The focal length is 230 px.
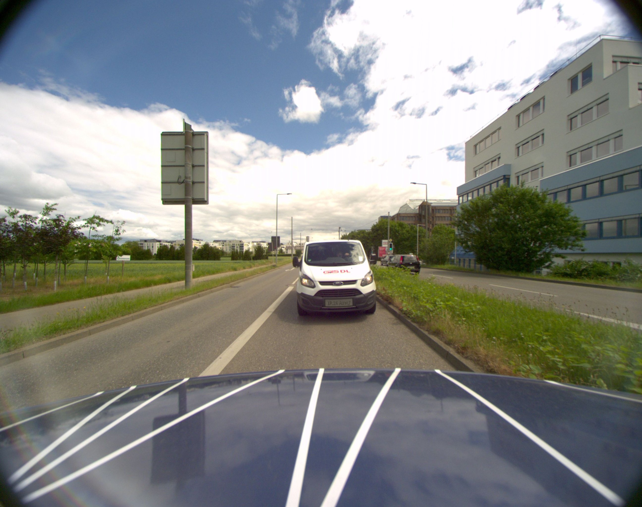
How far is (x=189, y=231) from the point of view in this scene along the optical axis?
10359 mm

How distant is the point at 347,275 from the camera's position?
5380 millimetres

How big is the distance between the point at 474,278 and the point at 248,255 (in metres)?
62.4

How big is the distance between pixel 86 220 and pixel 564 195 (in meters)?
44.3

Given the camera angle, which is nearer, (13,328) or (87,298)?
(13,328)

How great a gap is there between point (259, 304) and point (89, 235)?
18251mm

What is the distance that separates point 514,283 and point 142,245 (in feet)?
290

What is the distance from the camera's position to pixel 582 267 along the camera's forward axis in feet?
50.8

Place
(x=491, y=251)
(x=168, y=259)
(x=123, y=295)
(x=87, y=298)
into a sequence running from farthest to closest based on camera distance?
1. (x=168, y=259)
2. (x=491, y=251)
3. (x=123, y=295)
4. (x=87, y=298)

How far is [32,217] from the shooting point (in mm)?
14503

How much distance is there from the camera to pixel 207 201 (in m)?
10.7

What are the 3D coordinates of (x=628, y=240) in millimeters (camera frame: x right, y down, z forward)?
(23896, -1189, 17578)

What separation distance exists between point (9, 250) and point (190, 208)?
15553mm

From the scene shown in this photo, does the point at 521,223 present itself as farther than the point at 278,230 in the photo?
No

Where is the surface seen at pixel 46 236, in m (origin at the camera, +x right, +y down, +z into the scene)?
(-17.15, -1.22, 14.01)

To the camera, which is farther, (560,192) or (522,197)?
(560,192)

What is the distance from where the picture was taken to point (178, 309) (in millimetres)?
7310

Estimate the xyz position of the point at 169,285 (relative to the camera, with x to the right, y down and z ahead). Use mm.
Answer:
(-11815, 2287, 17426)

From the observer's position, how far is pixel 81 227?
17.9 m

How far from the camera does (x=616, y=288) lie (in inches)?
353

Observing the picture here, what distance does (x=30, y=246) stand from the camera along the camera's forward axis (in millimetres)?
14501

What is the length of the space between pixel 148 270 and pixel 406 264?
1165 inches

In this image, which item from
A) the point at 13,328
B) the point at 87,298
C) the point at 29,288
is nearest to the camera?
the point at 13,328
